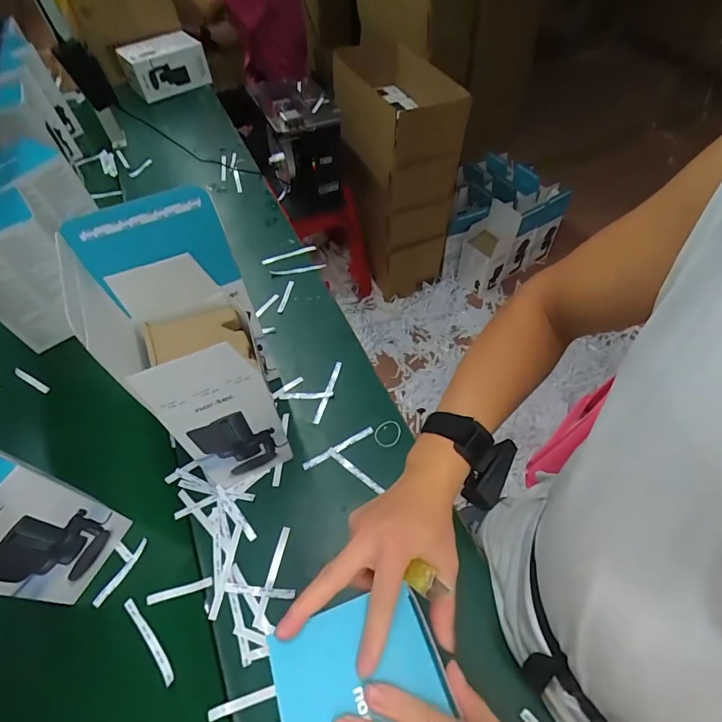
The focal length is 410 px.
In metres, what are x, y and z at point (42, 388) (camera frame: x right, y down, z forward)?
(-0.572, 0.048, 0.743)

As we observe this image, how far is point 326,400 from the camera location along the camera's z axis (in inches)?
26.95

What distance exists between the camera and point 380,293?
174.2 cm

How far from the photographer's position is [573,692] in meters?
0.352

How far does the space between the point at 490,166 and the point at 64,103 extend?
57.58 inches

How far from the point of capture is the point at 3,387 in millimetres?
736

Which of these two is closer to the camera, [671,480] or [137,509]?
[671,480]

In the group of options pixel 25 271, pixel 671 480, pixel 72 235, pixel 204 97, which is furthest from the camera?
pixel 204 97

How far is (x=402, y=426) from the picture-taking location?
2.135 feet

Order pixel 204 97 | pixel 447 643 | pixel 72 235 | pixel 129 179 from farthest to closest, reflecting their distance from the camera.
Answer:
pixel 204 97, pixel 129 179, pixel 72 235, pixel 447 643

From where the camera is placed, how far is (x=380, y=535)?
325 mm

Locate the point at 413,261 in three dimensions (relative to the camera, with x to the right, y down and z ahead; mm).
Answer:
(205, -392, 1624)

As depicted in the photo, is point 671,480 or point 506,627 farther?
point 506,627

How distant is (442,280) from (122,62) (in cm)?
133.1

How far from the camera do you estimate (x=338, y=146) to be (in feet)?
4.108

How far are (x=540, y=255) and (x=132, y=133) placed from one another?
1535mm

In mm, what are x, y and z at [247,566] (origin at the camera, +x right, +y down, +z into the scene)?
(-150, 272, 546)

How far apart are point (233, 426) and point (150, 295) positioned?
0.599ft

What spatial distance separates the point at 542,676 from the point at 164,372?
448 mm

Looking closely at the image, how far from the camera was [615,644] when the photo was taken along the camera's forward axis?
27.9 centimetres

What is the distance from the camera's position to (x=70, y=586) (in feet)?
1.709

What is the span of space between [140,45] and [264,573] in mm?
1536

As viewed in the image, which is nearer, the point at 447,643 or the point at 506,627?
the point at 447,643
